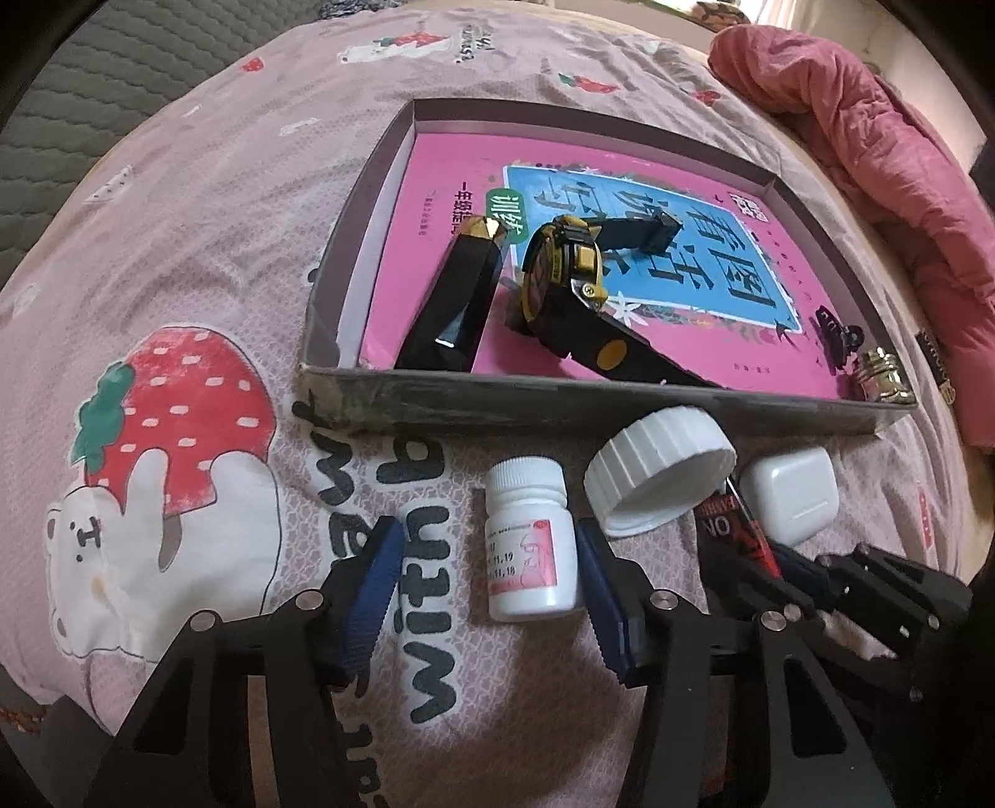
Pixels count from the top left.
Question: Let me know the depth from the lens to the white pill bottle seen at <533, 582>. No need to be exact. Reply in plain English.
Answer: The camera is separated from the white pill bottle seen at <533, 582> by 10cm.

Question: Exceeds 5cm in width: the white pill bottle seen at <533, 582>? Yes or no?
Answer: No

